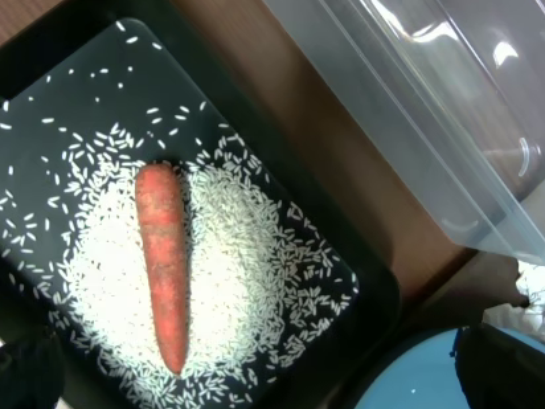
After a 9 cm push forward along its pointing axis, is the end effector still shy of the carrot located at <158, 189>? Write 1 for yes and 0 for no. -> 1
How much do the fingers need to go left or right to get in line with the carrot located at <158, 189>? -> left by 58 mm
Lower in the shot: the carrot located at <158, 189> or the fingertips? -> the fingertips
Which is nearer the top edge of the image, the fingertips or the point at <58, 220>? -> the point at <58, 220>
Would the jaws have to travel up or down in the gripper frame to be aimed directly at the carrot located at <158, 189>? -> down
